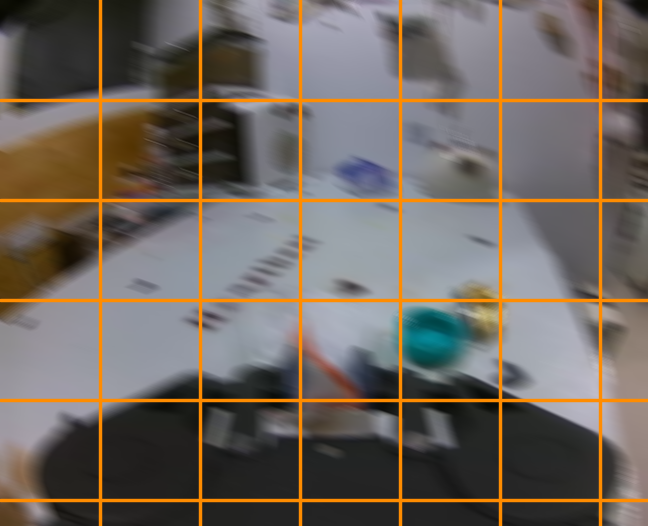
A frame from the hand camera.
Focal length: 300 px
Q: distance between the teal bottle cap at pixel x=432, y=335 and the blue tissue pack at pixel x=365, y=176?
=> Straight-line distance, the teal bottle cap at pixel x=432, y=335 to the blue tissue pack at pixel x=365, y=176: 45.5 centimetres.
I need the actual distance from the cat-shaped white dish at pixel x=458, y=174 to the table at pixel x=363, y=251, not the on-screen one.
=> Measured point to point, the cat-shaped white dish at pixel x=458, y=174 and the table at pixel x=363, y=251 are 32.2 centimetres apart.
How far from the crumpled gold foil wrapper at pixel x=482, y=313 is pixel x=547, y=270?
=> The real-world distance between pixel x=547, y=270 and the crumpled gold foil wrapper at pixel x=482, y=313 is approximately 18.0 centimetres.
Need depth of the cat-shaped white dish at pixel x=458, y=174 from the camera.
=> From where the picture was taken, the cat-shaped white dish at pixel x=458, y=174 is about 53.8 centimetres away.
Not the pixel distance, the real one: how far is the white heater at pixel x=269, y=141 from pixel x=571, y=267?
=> The real-world distance between the white heater at pixel x=269, y=141 and pixel x=571, y=267 is approximately 88.9 centimetres.
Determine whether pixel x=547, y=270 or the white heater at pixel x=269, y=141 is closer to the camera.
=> Out of pixel x=547, y=270 and the white heater at pixel x=269, y=141, closest to the camera is pixel x=547, y=270.
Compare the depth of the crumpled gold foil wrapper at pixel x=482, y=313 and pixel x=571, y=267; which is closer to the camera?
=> Between the crumpled gold foil wrapper at pixel x=482, y=313 and pixel x=571, y=267, the lens is nearest to the crumpled gold foil wrapper at pixel x=482, y=313.
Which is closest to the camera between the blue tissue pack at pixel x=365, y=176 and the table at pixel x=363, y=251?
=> In the comparison between the blue tissue pack at pixel x=365, y=176 and the table at pixel x=363, y=251, the closer to the camera is the table.
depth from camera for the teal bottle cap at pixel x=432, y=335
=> The distance from the camera to the teal bottle cap at pixel x=432, y=335 is 22.5 centimetres.
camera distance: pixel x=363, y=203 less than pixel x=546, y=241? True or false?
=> true
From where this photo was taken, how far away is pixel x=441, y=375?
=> Pixel x=441, y=375 sits 19.3 centimetres from the camera.
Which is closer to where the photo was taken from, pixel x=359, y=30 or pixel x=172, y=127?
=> Comparing pixel x=359, y=30 with pixel x=172, y=127, the nearer to the camera is pixel x=359, y=30.
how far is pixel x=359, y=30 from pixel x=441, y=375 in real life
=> Pixel x=441, y=375 and pixel x=359, y=30 sit about 87.5 centimetres from each other.
